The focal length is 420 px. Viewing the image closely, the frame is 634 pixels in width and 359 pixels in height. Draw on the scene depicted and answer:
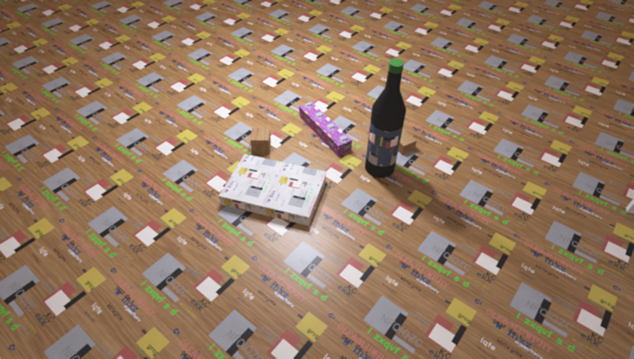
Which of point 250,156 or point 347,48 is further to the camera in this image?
point 347,48

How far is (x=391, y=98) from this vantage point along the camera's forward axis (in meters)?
0.899

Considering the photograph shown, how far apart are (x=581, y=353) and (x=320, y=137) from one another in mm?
747

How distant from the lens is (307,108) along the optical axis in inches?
46.65

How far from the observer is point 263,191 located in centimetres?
97.6

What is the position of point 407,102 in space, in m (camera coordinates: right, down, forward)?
(0.275, -0.232, 1.270)

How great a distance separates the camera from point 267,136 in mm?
1085

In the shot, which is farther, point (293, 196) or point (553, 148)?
point (553, 148)

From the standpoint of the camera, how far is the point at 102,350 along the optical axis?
0.749 metres

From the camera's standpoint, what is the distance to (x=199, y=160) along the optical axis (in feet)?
3.574

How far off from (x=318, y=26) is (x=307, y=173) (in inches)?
32.33

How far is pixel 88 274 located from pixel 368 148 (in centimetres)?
66.7

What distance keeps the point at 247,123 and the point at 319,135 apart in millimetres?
213

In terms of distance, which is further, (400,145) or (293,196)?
(400,145)

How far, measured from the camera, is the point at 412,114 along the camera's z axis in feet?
4.035

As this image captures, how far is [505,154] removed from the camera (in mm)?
1114

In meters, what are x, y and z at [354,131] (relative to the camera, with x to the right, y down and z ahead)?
(0.104, -0.135, 1.176)
